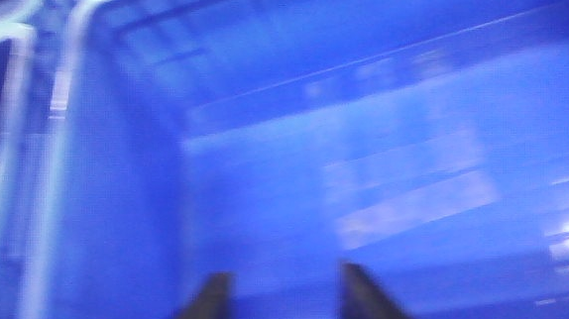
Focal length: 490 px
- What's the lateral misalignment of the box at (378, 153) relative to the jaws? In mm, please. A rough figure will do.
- Right: 88 millimetres.
